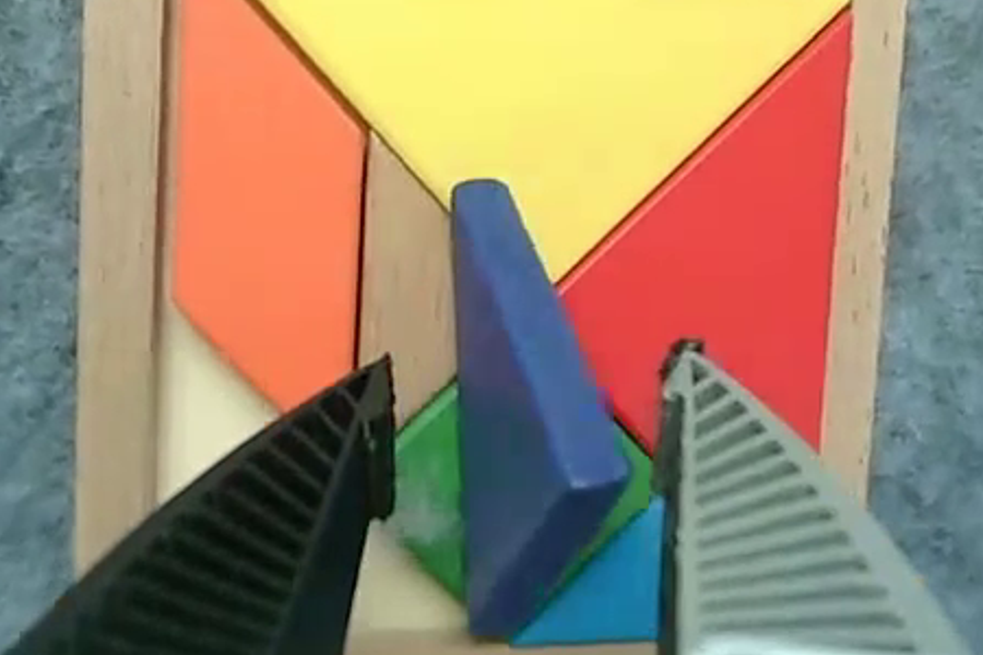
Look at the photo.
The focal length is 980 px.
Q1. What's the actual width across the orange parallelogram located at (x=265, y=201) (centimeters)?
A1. I'd estimate 2.6 cm.

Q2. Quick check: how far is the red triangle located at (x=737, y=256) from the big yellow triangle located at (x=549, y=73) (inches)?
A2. About 1.6 in.

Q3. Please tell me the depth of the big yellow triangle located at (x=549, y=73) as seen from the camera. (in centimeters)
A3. That's 14.1 cm.

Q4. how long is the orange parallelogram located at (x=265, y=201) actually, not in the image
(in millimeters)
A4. Around 50 mm, longest side.

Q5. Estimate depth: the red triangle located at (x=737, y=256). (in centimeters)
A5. Close to 14.8 cm.

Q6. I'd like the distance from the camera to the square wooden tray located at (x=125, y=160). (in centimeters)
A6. I'd estimate 13.1 cm.

